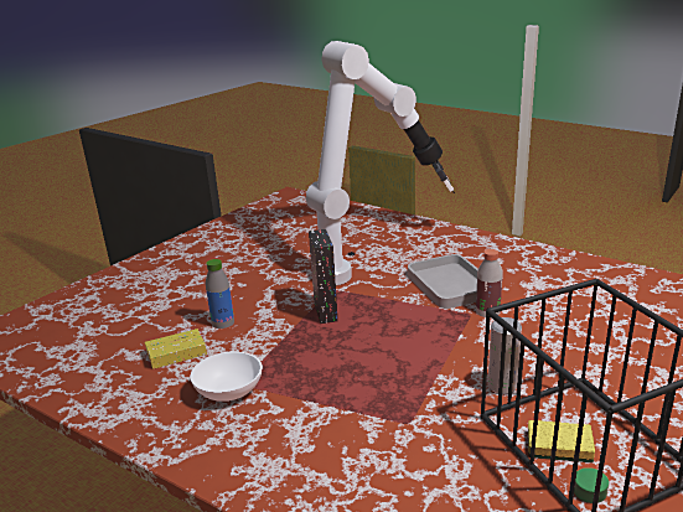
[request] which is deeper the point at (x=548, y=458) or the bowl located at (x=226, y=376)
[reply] the bowl located at (x=226, y=376)
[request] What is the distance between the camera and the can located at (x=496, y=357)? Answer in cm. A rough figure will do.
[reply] 116 centimeters
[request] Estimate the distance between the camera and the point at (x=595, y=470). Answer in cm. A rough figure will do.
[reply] 97 centimeters
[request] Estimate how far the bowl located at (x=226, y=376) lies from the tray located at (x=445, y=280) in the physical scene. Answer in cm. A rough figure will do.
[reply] 58 centimeters
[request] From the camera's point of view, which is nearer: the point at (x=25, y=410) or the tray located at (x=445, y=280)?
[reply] the point at (x=25, y=410)
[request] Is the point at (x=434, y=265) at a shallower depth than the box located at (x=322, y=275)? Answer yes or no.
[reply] no
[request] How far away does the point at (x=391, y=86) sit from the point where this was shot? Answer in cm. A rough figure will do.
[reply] 156 centimeters
